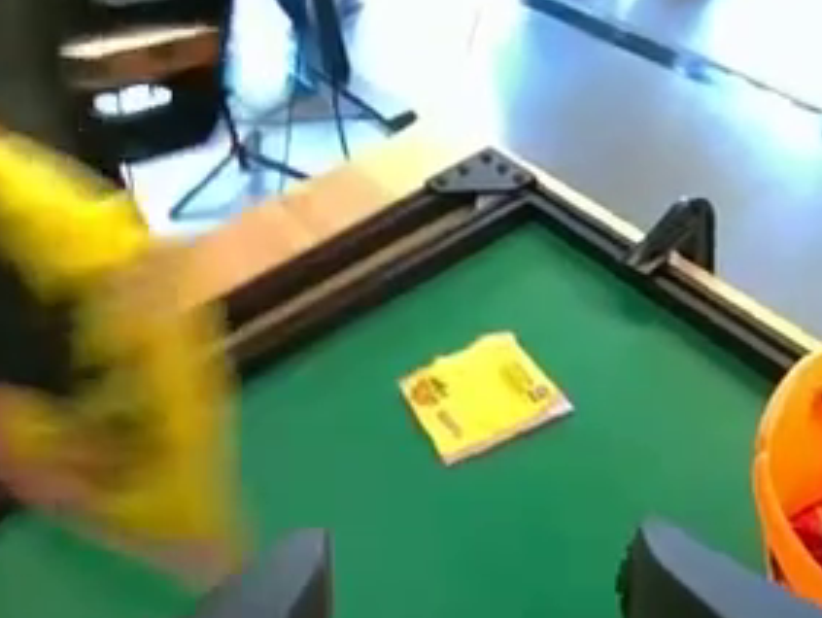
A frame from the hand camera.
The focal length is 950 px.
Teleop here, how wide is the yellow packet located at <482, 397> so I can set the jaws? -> The yellow packet located at <482, 397>: about 0.079 metres.
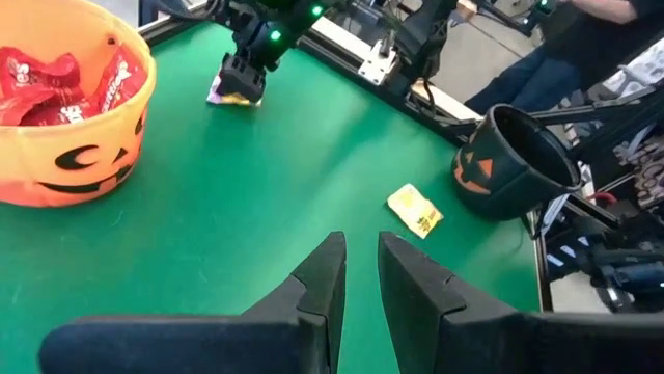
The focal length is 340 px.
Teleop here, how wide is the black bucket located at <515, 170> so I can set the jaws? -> The black bucket located at <515, 170>: about 0.148 metres.
